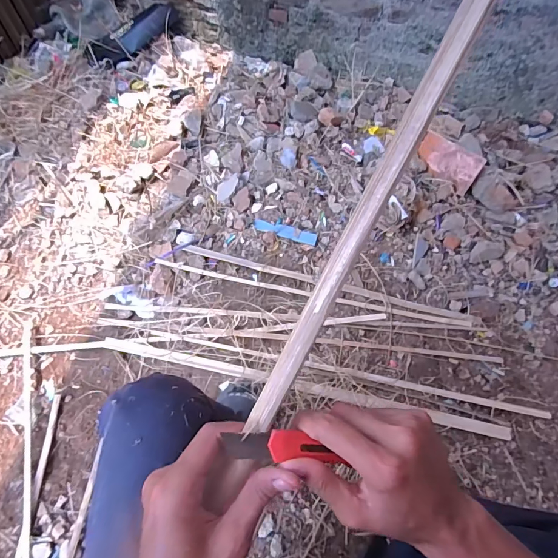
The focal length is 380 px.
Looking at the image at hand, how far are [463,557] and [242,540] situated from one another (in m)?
0.16

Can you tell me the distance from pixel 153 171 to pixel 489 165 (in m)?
1.06

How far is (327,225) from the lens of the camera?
1.15m

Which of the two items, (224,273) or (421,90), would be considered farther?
(224,273)

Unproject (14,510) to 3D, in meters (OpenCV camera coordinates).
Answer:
(-0.545, 0.477, 0.784)

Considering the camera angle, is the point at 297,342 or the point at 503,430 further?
the point at 503,430

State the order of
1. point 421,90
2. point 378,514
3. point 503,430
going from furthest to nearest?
point 503,430 > point 378,514 > point 421,90

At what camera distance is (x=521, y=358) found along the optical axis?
98.8 centimetres

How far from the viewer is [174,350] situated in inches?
36.78

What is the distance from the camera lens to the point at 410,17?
125.4cm

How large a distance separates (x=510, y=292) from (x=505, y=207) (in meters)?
0.26

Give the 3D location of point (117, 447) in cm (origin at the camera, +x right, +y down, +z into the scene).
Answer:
(-15.6, 16.3, 36.9)

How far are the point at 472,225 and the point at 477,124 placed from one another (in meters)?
0.47

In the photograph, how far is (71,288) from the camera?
106.0 centimetres

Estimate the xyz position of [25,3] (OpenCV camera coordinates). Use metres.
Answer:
(-0.955, -1.037, 1.434)

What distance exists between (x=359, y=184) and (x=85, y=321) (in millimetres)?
866

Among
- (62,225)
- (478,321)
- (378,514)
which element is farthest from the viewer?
(62,225)

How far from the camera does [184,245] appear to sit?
107.9 centimetres

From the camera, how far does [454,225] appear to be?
113.9 cm

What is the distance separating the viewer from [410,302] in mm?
1047

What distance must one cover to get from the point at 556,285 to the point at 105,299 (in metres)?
1.26

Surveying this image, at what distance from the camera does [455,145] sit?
3.779ft

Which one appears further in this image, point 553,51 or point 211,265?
point 553,51
